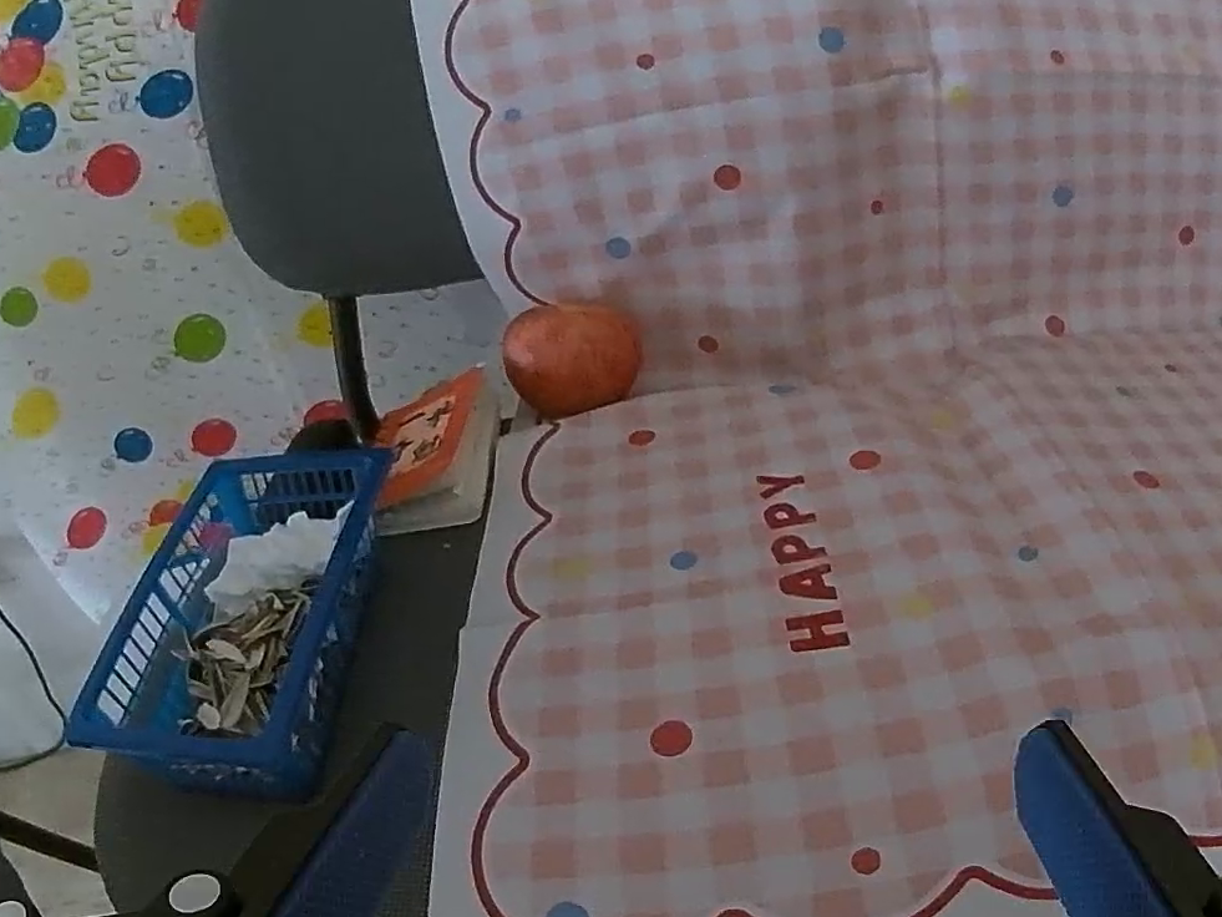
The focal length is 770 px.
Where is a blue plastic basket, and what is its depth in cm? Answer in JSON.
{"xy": [133, 699], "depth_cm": 24.0}
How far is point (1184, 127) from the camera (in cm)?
39.8
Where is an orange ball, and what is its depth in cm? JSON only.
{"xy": [569, 356], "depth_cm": 42.5}
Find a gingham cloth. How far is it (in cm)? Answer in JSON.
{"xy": [977, 446], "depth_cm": 38.3}
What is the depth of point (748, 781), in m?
0.254
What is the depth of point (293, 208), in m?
0.391
